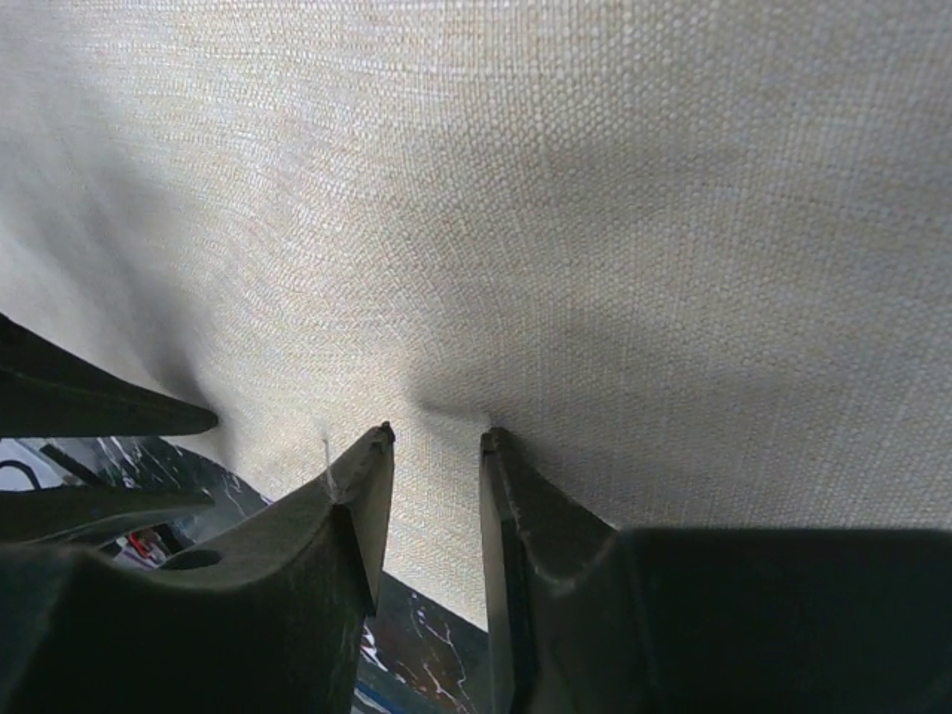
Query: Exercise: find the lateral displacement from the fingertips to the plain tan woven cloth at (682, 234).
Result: right: 3.9 centimeters
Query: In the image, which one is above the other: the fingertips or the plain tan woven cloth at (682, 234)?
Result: the plain tan woven cloth at (682, 234)
